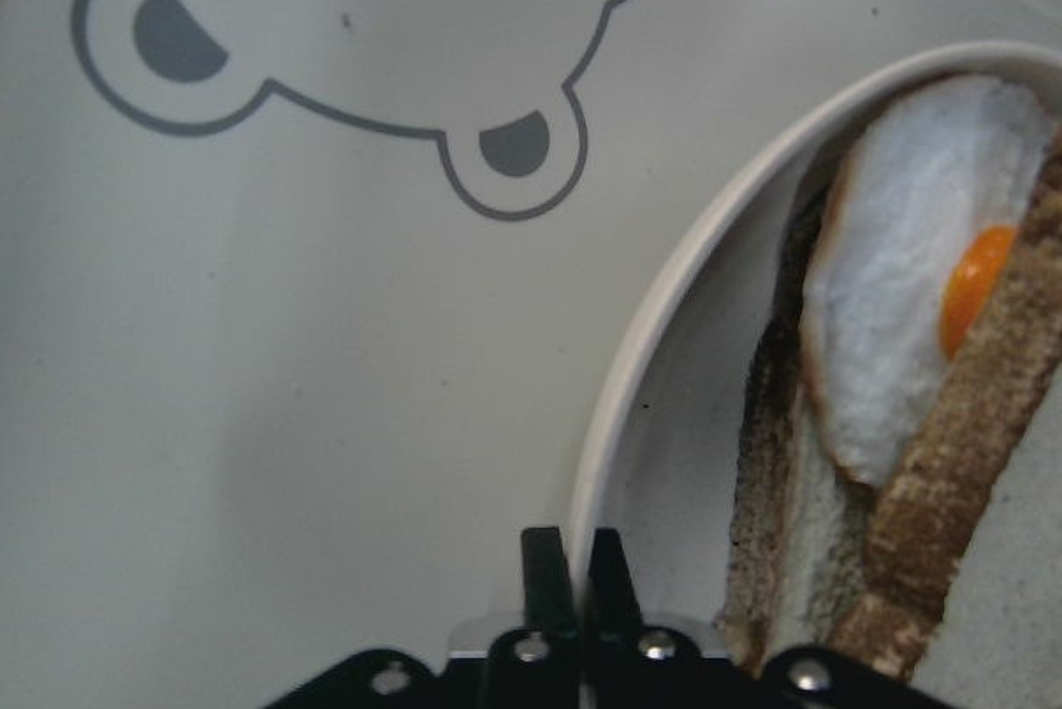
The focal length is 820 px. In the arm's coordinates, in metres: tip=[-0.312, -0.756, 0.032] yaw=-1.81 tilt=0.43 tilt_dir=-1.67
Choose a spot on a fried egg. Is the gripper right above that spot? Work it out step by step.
Fried egg: at (904, 270)
Where the gripper would land: (504, 534)
Offset right in the image ≈ 0.068 m
Offset up in the image ≈ 0.060 m
Image right, in the arm's axes = (cos(yaw), sin(yaw)) = (cos(-1.81), sin(-1.81)) = (-0.237, -0.972)
Image up, in the arm's axes = (-sin(yaw), cos(yaw)) = (0.972, -0.237)
Move = offset right × image right + offset up × image up = 0.068 × (-0.237, -0.972) + 0.060 × (0.972, -0.237) = (0.042, -0.080) m
New position = tip + move = (-0.312, -0.756) + (0.042, -0.080) = (-0.270, -0.836) m
Distance to move = √(0.042² + (-0.080)²) = 0.090 m
Lined up (within 0.02 m)? 0.090 ≥ 0.02, so no
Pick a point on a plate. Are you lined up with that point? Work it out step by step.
Plate: at (649, 394)
Where the gripper would land: (504, 534)
Offset right in the image ≈ 0.023 m
Offset up in the image ≈ 0.035 m
Image right, in the arm's axes = (cos(yaw), sin(yaw)) = (cos(-1.81), sin(-1.81)) = (-0.237, -0.972)
Image up, in the arm's axes = (-sin(yaw), cos(yaw)) = (0.972, -0.237)
Move = offset right × image right + offset up × image up = 0.023 × (-0.237, -0.972) + 0.035 × (0.972, -0.237) = (0.029, -0.031) m
New position = tip + move = (-0.312, -0.756) + (0.029, -0.031) = (-0.283, -0.787) m
Distance to move = √(0.029² + (-0.031)²) = 0.042 m
Lined up (within 0.02 m)? 0.042 ≥ 0.02, so no
